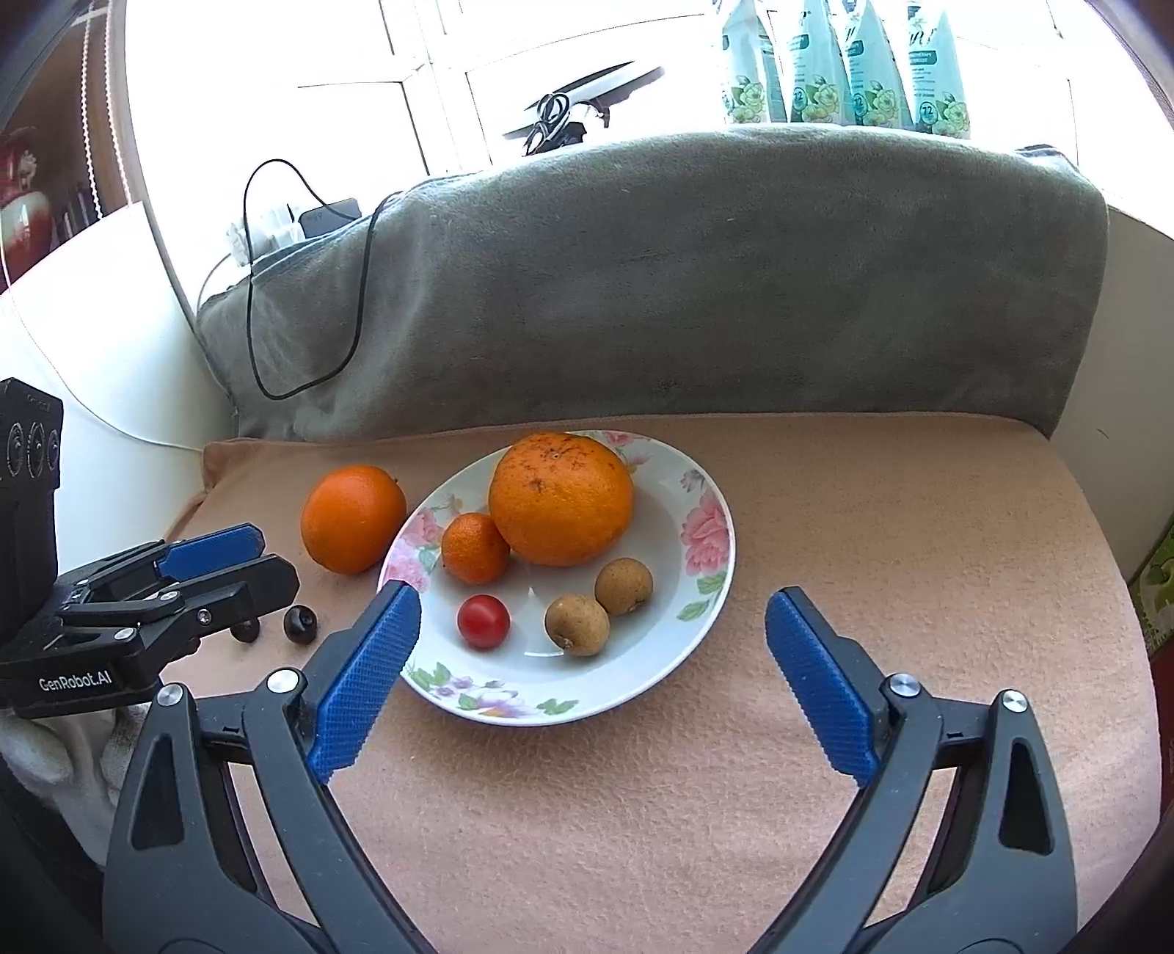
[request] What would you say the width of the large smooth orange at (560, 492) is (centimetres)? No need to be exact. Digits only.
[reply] 7
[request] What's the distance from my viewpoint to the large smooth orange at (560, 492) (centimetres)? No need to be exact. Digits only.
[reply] 20
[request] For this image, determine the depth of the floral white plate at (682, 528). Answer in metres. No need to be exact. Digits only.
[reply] 0.22
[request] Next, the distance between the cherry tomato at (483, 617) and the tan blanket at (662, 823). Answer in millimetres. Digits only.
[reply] 120
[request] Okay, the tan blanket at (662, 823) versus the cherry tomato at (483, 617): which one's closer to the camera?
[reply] tan blanket
